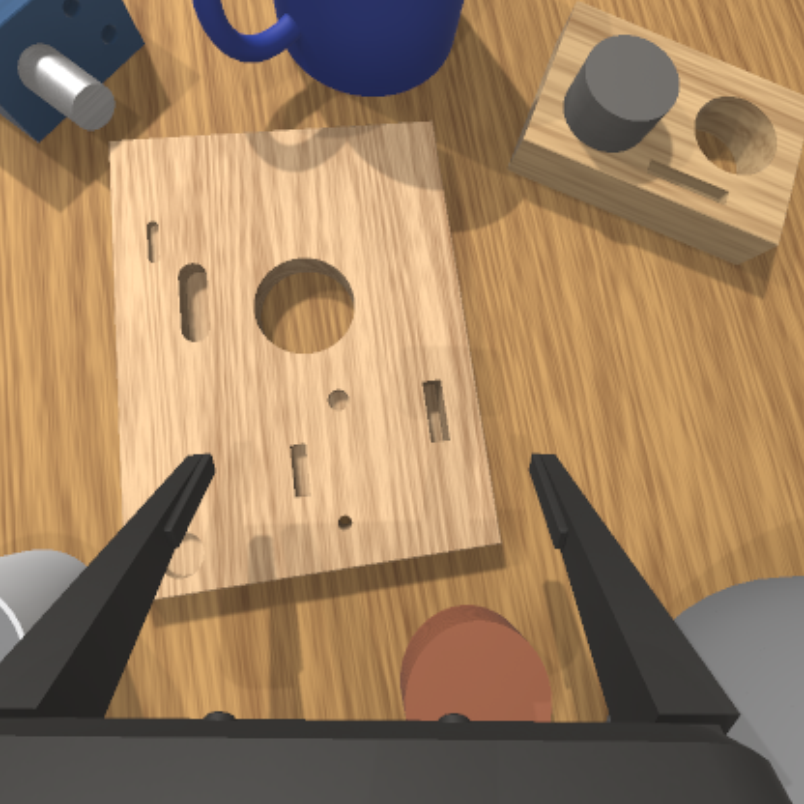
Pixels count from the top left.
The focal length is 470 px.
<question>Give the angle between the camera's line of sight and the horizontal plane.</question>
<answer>82 degrees</answer>
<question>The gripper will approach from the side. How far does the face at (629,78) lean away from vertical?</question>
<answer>90 degrees</answer>
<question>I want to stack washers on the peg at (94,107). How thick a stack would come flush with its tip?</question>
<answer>3 cm</answer>
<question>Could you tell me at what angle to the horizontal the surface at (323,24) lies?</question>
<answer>89 degrees</answer>
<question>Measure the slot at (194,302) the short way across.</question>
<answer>1 cm</answer>
